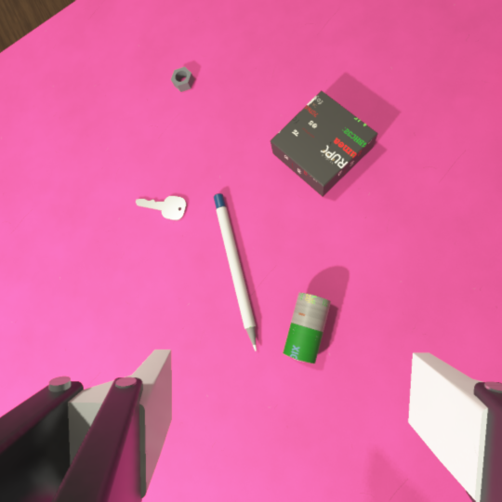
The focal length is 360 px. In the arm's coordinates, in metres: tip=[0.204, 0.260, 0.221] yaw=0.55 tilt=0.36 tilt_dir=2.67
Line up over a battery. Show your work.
Battery: at (307, 327)
Where the gripper would land: (302, 350)
Gap right in the image ≈ 0.003 m
Gap up in the image ≈ 0.017 m
Image right, in the arm's axes = (cos(yaw), sin(yaw)) = (cos(0.55), sin(0.55)) = (0.853, 0.523)
Image up, in the arm's axes = (-sin(yaw), cos(yaw)) = (-0.523, 0.853)
Move = gap right × image right + gap up × image up = 0.003 × (0.853, 0.523) + 0.017 × (-0.523, 0.853) = (-0.006, 0.016) m
Goal = tip + move = (0.204, 0.260) + (-0.006, 0.016) = (0.198, 0.276) m
Distance to move = √((-0.006)² + 0.016²) = 0.017 m
Lined up before moving (within 0.02 m)? 0.017 < 0.02, so yes
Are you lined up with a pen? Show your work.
Pen: at (235, 268)
Where the gripper would land: (302, 350)
Gap right in the image ≈ -0.056 m
Gap up in the image ≈ 0.066 m
Image right, in the arm's axes = (cos(yaw), sin(yaw)) = (cos(0.55), sin(0.55)) = (0.853, 0.523)
Image up, in the arm's axes = (-sin(yaw), cos(yaw)) = (-0.523, 0.853)
Move = gap right × image right + gap up × image up = -0.056 × (0.853, 0.523) + 0.066 × (-0.523, 0.853) = (-0.082, 0.027) m
Goal = tip + move = (0.204, 0.260) + (-0.082, 0.027) = (0.122, 0.287) m
Distance to move = √((-0.082)² + 0.027²) = 0.086 m
Lined up (within 0.02 m)? 0.086 ≥ 0.02, so no
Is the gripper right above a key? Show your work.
Key: at (166, 206)
Where the gripper would land: (302, 350)
Gap right in the image ≈ -0.124 m
Gap up in the image ≈ 0.127 m
Image right, in the arm's axes = (cos(yaw), sin(yaw)) = (cos(0.55), sin(0.55)) = (0.853, 0.523)
Image up, in the arm's axes = (-sin(yaw), cos(yaw)) = (-0.523, 0.853)
Move = gap right × image right + gap up × image up = -0.124 × (0.853, 0.523) + 0.127 × (-0.523, 0.853) = (-0.172, 0.043) m
Goal = tip + move = (0.204, 0.260) + (-0.172, 0.043) = (0.032, 0.303) m
Distance to move = √((-0.172)² + 0.043²) = 0.177 m
Lined up (within 0.02 m)? 0.177 ≥ 0.02, so no
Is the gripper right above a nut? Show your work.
Nut: at (180, 75)
Where the gripper would land: (302, 350)
Gap right in the image ≈ -0.116 m
Gap up in the image ≈ 0.267 m
Image right, in the arm's axes = (cos(yaw), sin(yaw)) = (cos(0.55), sin(0.55)) = (0.853, 0.523)
Image up, in the arm's axes = (-sin(yaw), cos(yaw)) = (-0.523, 0.853)
Move = gap right × image right + gap up × image up = -0.116 × (0.853, 0.523) + 0.267 × (-0.523, 0.853) = (-0.239, 0.167) m
Goal = tip + move = (0.204, 0.260) + (-0.239, 0.167) = (-0.035, 0.427) m
Distance to move = √((-0.239)² + 0.167²) = 0.292 m
Lined up (within 0.02 m)? 0.292 ≥ 0.02, so no
